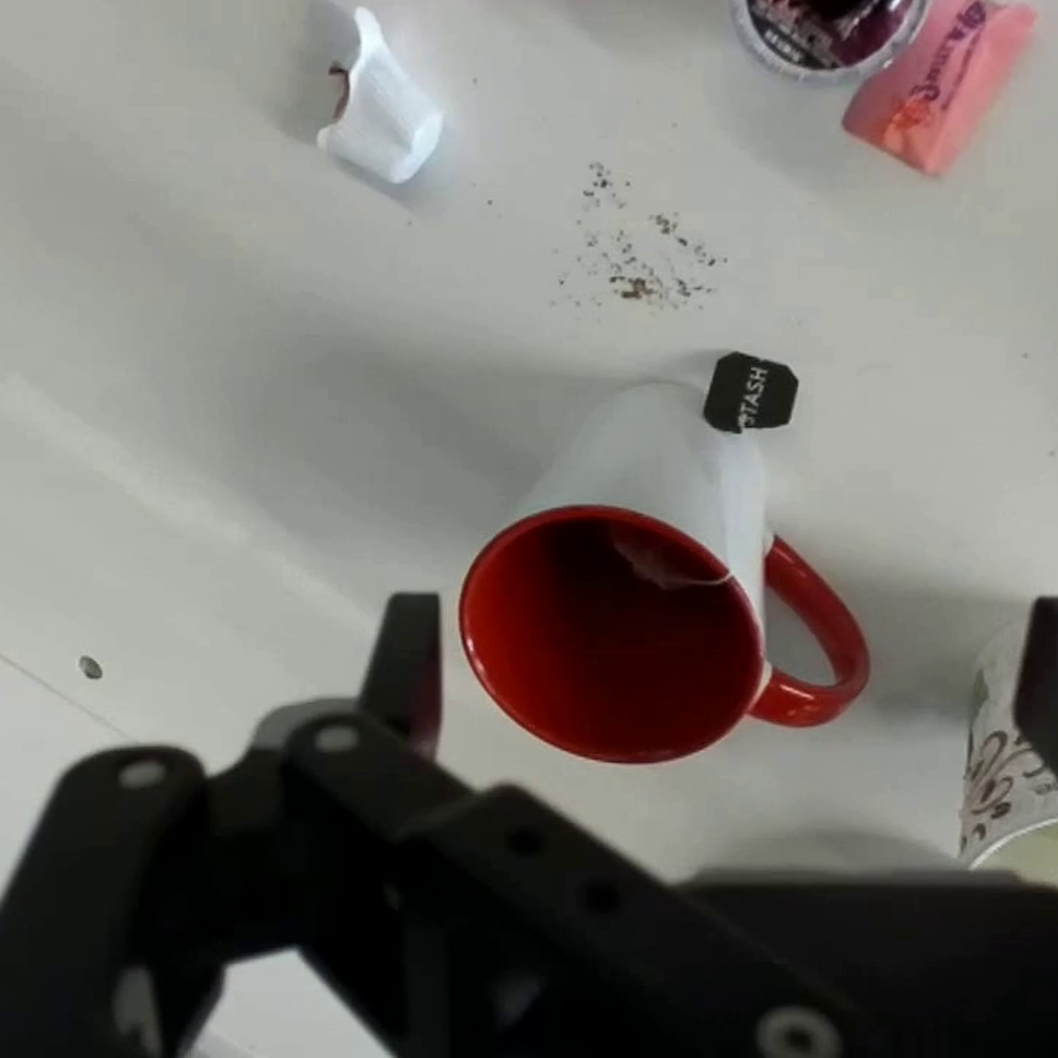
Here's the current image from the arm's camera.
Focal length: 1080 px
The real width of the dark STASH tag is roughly 0.030 m.
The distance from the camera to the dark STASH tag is 0.365 m.
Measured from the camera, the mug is 0.346 m away.
